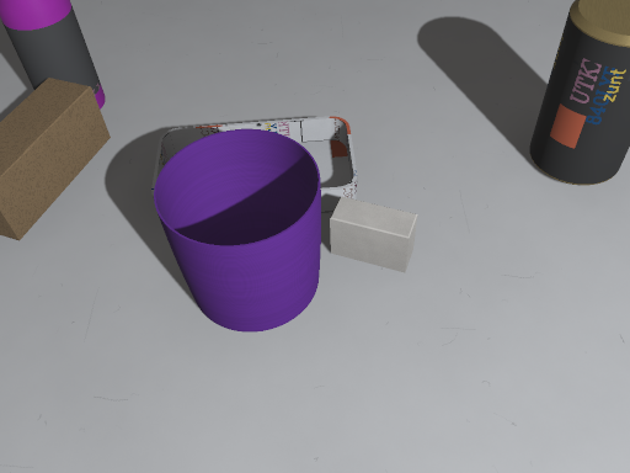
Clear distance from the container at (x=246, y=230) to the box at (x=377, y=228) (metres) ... 0.009m
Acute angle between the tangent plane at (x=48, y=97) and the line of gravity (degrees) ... 90 deg
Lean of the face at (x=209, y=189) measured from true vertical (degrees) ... 2 deg
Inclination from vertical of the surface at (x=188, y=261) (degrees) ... 2 deg
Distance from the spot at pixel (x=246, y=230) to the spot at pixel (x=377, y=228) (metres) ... 0.100m
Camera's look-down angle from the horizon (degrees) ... 50 deg
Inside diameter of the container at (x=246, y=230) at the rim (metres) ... 0.091m
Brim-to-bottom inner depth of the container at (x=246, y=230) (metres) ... 0.086m
